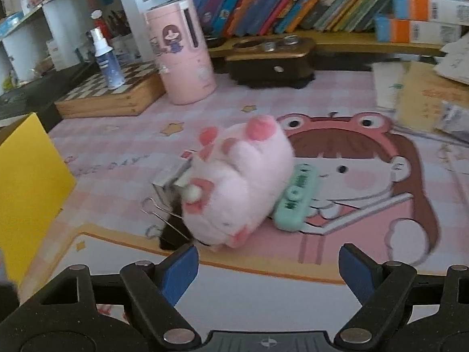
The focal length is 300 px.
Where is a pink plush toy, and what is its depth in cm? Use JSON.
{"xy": [242, 168], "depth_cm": 21.0}
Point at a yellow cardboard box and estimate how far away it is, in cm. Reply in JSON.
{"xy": [15, 183], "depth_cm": 24.5}
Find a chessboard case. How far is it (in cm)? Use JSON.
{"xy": [91, 99], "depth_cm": 48.0}
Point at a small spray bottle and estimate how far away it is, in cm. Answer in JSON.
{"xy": [106, 59], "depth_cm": 43.2}
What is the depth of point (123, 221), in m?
0.281
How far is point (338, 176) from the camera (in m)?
0.274
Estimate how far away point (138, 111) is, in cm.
46.3
